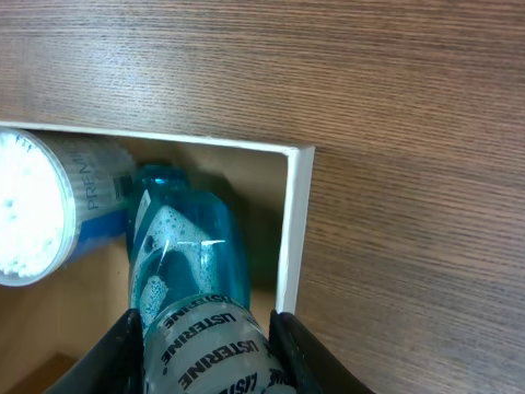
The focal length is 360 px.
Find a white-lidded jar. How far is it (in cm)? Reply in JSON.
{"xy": [35, 185], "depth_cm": 16.8}
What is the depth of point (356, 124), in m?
0.197
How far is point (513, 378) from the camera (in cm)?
19.1
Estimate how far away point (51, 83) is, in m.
0.255
